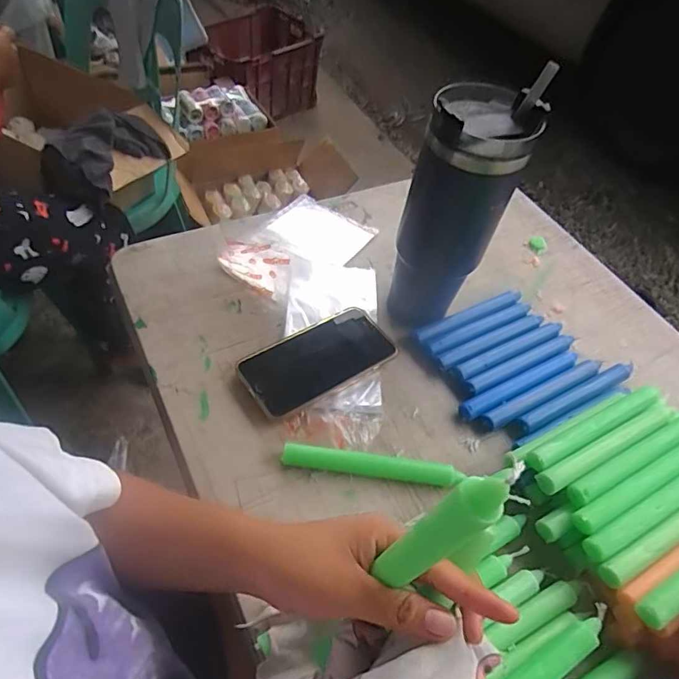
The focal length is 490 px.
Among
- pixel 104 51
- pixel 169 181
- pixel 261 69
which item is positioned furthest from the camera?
pixel 261 69

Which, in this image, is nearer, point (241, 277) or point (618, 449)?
point (618, 449)

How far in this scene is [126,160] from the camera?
0.907 meters

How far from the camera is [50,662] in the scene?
21.4 centimetres

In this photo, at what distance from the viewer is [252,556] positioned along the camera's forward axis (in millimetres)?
274

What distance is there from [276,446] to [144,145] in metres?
0.734

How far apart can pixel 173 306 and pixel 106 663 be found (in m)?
0.357

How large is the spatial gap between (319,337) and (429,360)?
118mm

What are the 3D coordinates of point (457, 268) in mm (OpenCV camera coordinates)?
(113, -68, 487)

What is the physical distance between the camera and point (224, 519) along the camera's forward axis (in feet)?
0.981

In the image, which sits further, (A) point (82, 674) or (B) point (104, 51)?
(B) point (104, 51)

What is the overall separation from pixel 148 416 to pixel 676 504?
1108 millimetres

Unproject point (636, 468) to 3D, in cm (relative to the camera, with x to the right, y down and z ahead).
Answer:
(25.5, 11.2, 43.2)

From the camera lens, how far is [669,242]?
6.222 ft

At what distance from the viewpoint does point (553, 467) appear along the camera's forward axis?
0.419m

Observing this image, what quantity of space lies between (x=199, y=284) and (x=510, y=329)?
13.90 inches

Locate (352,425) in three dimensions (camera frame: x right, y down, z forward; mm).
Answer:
(11, 80, 455)

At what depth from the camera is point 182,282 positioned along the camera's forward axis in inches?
21.76

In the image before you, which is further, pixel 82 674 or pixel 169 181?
pixel 169 181

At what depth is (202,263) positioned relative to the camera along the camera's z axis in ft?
1.868

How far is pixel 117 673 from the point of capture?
0.245 meters

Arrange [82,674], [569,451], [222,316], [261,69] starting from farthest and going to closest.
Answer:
1. [261,69]
2. [222,316]
3. [569,451]
4. [82,674]

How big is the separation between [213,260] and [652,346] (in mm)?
521
